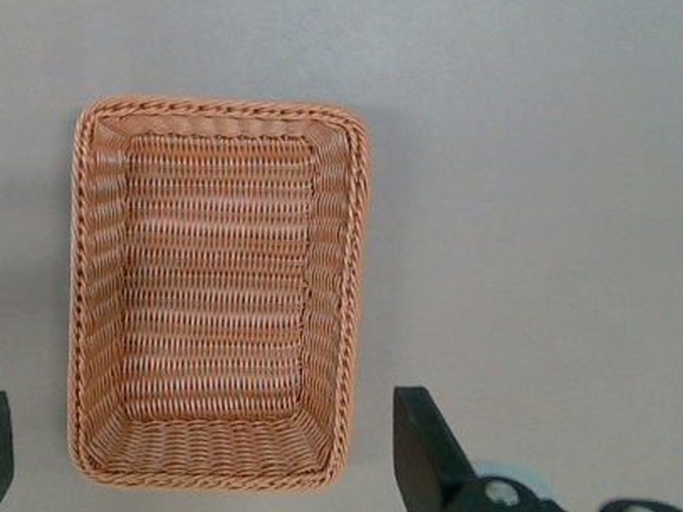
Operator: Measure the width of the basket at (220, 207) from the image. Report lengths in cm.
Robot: 23.6 centimeters.
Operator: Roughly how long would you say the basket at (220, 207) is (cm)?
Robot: 33.2 centimeters.
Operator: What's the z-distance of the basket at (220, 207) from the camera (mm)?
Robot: 586 millimeters.
